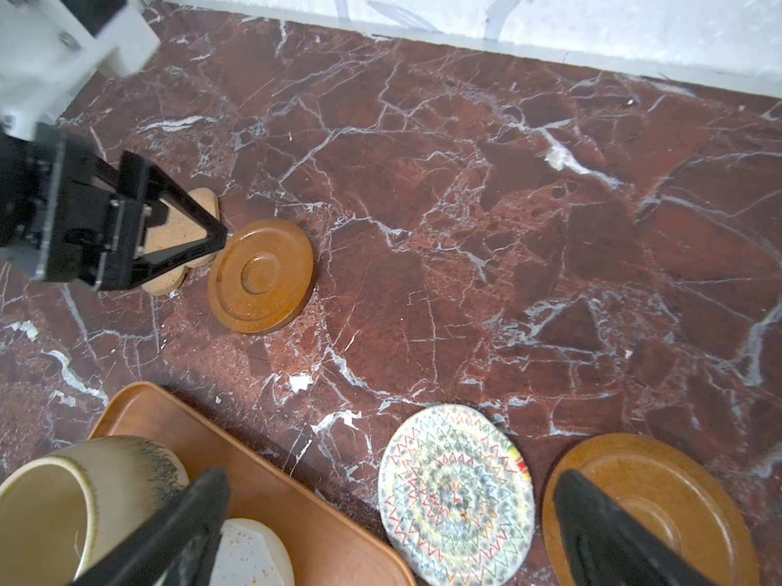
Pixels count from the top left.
Compared with the fingertips, the round wooden coaster at (263, 267) sits off to the side by 11.5 cm to the left.
The planar move that aligns the end effector with the cream-yellow cup is 22.0 cm to the left and 14.1 cm down.
The camera sees the cream-yellow cup at a depth of 23.4 cm.
